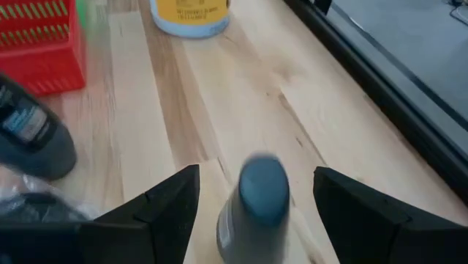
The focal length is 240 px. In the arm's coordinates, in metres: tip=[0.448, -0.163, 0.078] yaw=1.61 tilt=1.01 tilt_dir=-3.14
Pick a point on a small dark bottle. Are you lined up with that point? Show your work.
Small dark bottle: at (254, 205)
Spot straight below the gripper: (257, 173)
Offset right in the image: about -0.005 m
Offset up in the image: about -0.022 m
Image right, in the arm's axes = (cos(yaw), sin(yaw)) = (cos(1.61), sin(1.61)) = (-0.039, 0.999)
Image up, in the arm's axes = (-sin(yaw), cos(yaw)) = (-0.999, -0.039)
Move = offset right * image right + offset up * image up = -0.005 * (-0.039, 0.999) + (-0.022) * (-0.999, -0.039) = (0.022, -0.004) m
Target = tip + move = (0.448, -0.163) + (0.022, -0.004) = (0.470, -0.167) m
Length of the move = sqrt(0.022^2 + (-0.004)^2) = 0.022 m
Lined up (within 0.02 m)? 0.022 >= 0.02, so no
